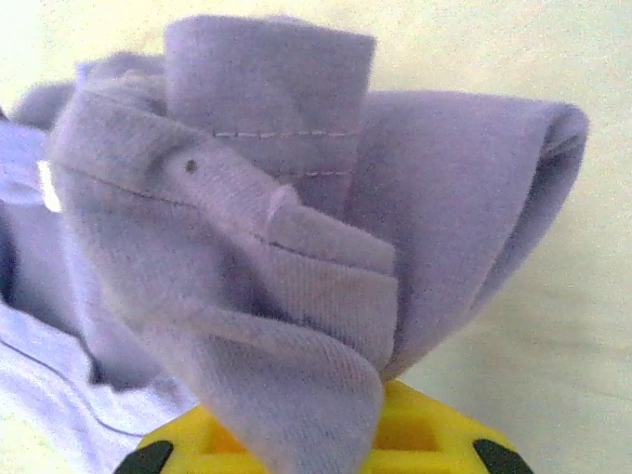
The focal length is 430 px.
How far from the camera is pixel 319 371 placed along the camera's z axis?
0.064 meters

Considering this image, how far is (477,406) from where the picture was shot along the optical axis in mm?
145

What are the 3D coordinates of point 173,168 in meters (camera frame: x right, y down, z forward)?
(-0.023, -0.011, 0.067)

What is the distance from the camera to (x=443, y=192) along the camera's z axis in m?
0.085

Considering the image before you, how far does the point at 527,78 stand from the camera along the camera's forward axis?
13.6cm

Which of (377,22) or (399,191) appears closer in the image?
(399,191)

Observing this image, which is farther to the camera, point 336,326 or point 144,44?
point 144,44

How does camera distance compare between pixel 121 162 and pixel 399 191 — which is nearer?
pixel 121 162

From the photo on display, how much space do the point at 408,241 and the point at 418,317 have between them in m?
0.015

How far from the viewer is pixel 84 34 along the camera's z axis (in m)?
0.221

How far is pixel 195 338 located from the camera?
0.064 m

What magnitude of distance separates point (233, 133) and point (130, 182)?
0.063 ft

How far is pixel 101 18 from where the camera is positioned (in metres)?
0.215

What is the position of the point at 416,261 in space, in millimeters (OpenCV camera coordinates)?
(20, 5, 83)

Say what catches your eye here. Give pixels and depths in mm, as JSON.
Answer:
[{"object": "fabric", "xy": [276, 222], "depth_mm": 65}]

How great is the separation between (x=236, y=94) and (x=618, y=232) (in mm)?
121

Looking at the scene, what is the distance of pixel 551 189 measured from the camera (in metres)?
0.090

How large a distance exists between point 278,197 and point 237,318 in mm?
20
